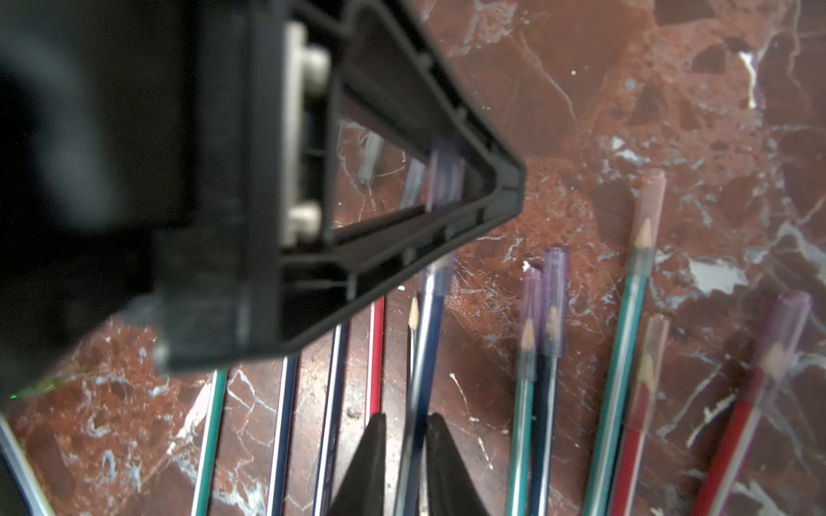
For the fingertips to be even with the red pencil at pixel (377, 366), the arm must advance 2 inches.
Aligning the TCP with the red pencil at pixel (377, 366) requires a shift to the left.
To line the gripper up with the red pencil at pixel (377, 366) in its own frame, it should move 1 inch to the left and 1 inch down.
